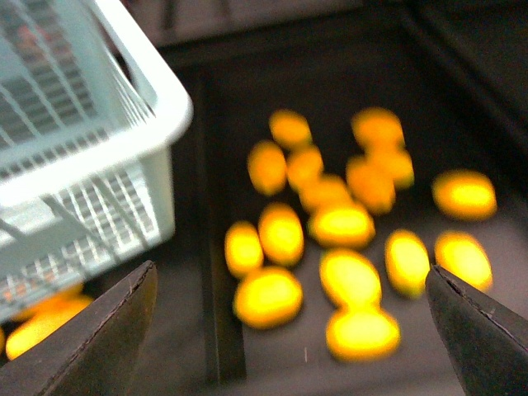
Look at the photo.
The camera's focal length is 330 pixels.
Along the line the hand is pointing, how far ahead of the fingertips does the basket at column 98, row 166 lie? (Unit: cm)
8.4 centimetres ahead.
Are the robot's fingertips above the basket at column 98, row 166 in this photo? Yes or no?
No.
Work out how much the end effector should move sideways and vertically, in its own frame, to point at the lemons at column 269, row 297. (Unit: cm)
Move 0.2 centimetres left and 24.8 centimetres down.
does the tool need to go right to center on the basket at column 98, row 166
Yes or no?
No
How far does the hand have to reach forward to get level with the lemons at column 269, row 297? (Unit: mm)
229 millimetres forward.
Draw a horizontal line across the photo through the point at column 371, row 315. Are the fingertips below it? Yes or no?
No.
